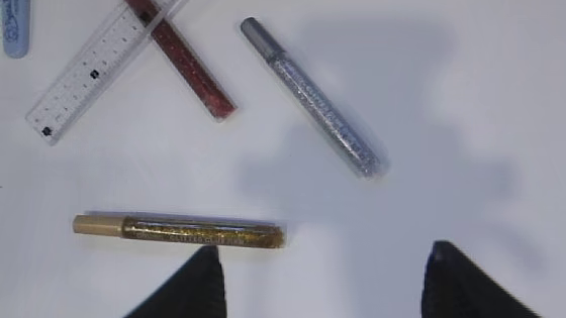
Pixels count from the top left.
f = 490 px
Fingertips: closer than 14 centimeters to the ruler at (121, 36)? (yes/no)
no
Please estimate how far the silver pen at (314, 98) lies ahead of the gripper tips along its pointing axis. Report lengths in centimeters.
19.2 centimeters
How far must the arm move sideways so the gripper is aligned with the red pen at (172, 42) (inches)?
left 3.6 inches
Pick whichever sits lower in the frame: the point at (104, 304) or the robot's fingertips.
the point at (104, 304)
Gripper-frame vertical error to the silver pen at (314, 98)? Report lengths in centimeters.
down 2.2 centimeters
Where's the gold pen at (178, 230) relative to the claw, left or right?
left
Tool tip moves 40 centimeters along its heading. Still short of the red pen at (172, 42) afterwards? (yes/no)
no
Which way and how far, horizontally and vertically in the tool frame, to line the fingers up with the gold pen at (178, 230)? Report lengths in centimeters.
left 8.3 centimeters, down 9.3 centimeters
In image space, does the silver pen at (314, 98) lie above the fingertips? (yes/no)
yes
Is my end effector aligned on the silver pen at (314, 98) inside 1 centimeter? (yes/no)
no
